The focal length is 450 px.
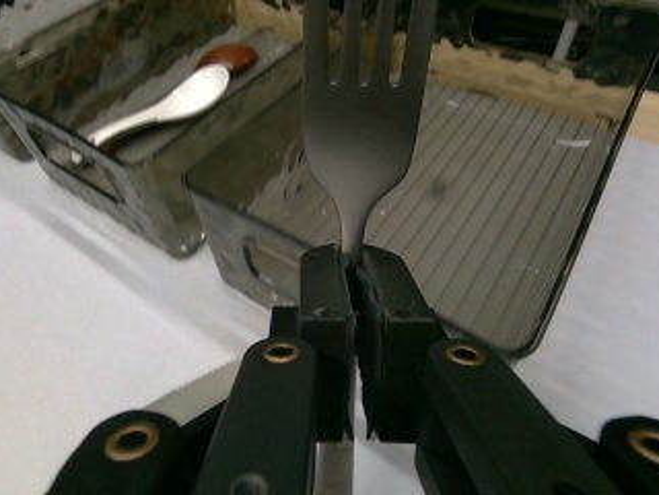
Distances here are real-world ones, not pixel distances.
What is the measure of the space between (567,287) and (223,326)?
183 mm

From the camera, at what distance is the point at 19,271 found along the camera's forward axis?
0.878 ft

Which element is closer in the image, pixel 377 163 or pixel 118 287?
pixel 377 163

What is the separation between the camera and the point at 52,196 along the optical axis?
12.13 inches

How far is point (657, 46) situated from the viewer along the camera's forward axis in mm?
276

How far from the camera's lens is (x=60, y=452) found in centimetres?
20.0

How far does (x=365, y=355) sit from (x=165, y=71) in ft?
1.284

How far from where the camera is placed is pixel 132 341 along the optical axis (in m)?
0.234

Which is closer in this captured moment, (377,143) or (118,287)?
(377,143)

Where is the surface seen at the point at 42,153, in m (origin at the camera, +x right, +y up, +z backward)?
(-0.188, 0.061, -0.280)

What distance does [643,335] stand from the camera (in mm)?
223

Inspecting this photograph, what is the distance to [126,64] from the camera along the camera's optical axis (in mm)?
366

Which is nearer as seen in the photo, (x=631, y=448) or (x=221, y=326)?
(x=631, y=448)

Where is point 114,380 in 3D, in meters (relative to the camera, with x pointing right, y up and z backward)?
(-0.109, -0.068, -0.220)

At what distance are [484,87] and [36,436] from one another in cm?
36.7

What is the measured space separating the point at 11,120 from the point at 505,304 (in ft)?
1.040

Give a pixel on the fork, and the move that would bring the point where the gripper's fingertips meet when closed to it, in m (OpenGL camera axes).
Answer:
(367, 124), offset (0.005, 0.029, 0.030)

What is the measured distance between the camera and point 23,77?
30.3 centimetres
